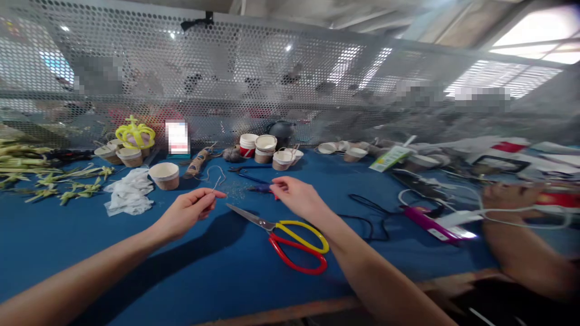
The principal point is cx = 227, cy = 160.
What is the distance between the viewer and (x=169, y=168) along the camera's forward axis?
15.45 inches

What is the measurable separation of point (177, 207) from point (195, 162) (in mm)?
299

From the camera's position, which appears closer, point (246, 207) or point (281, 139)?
point (246, 207)

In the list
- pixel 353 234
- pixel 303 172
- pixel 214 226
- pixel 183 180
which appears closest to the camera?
pixel 353 234

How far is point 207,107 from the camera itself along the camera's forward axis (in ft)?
2.327

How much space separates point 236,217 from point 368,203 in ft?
1.270

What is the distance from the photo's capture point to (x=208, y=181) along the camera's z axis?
0.457 m

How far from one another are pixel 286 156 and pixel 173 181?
40.6 centimetres

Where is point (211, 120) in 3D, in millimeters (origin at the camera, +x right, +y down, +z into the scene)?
(-79, -261, 706)

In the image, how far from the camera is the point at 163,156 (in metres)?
0.566

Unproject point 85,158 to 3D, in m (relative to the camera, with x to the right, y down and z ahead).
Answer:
(-0.508, -0.012, 0.516)

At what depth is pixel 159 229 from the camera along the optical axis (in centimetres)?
19.2

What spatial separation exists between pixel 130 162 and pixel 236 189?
368mm

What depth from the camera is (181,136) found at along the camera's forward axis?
577mm

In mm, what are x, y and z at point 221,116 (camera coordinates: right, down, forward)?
(-28, -289, 708)

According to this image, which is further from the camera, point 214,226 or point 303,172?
point 303,172

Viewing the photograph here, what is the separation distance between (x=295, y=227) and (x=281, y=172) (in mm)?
254

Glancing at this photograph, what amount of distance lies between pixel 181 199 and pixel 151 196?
8.79 inches

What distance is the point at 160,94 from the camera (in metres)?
0.711

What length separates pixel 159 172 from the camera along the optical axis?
0.384m

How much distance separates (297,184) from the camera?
0.262 metres

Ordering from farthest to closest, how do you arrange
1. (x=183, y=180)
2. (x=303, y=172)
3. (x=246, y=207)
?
(x=303, y=172) > (x=183, y=180) > (x=246, y=207)
